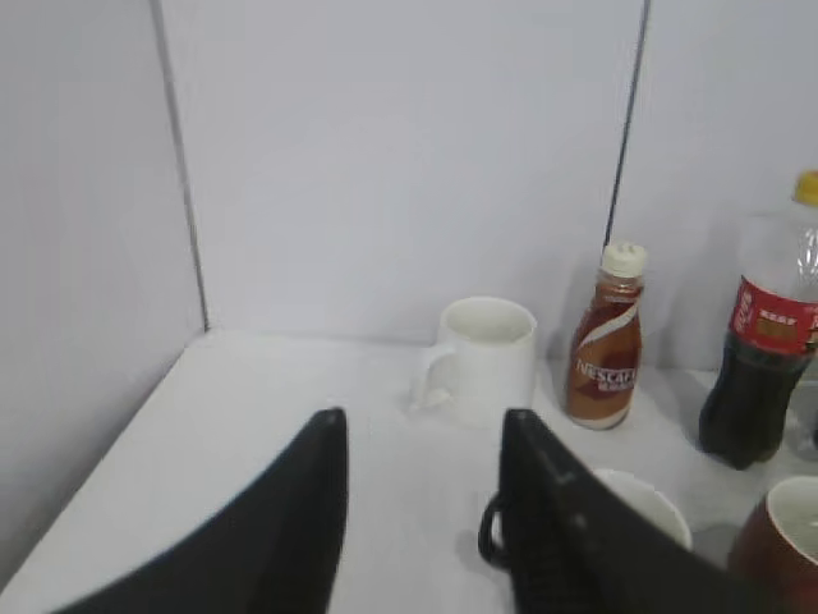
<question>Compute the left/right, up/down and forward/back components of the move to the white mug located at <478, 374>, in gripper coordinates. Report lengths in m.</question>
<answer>0.052 m to the right, 0.176 m down, 0.355 m forward</answer>
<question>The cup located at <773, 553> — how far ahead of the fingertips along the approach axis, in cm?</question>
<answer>17.8 cm</answer>
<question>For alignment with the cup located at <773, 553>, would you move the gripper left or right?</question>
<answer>right</answer>
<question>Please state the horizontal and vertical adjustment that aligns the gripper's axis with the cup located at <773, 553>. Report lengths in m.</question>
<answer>0.199 m to the right, 0.190 m down</answer>
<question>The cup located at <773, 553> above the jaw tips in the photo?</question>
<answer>no</answer>
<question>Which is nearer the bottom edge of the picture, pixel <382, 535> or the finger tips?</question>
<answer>pixel <382, 535></answer>
